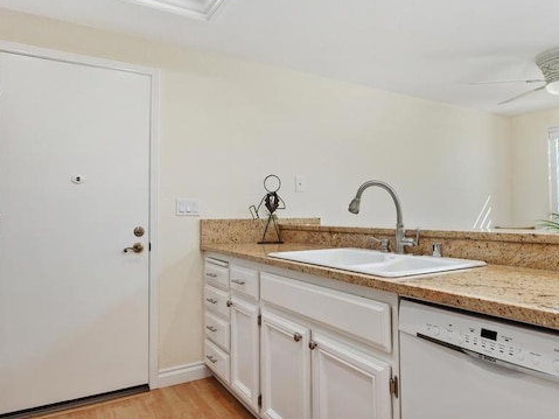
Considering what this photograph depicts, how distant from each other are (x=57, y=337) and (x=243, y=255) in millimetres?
1145

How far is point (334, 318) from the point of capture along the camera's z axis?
4.29 feet

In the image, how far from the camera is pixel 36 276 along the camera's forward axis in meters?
2.10

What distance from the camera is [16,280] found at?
2.06 meters

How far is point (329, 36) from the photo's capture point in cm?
245

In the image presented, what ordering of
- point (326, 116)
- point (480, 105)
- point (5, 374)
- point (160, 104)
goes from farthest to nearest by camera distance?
point (480, 105), point (326, 116), point (160, 104), point (5, 374)

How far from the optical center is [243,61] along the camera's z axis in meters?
2.76

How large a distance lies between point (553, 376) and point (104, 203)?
7.19 ft

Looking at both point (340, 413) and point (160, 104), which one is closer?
point (340, 413)

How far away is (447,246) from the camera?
162 cm

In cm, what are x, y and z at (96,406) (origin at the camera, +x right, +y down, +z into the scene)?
(-100, 108, 214)

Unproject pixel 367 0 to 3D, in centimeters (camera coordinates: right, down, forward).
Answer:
(46, -109, 204)

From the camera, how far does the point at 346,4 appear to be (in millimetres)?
2072

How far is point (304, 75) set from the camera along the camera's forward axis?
3.02 m

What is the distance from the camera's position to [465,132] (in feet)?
13.2

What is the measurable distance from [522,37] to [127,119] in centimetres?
252

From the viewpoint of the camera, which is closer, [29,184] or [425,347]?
[425,347]

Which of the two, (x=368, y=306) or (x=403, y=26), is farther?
(x=403, y=26)

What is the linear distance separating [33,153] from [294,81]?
1.80 m

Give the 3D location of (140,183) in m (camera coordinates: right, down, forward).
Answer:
(-0.83, -0.15, 2.36)

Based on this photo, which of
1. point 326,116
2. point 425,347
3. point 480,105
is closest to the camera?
point 425,347

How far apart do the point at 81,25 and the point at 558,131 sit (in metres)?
4.51

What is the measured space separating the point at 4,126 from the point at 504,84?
12.0ft
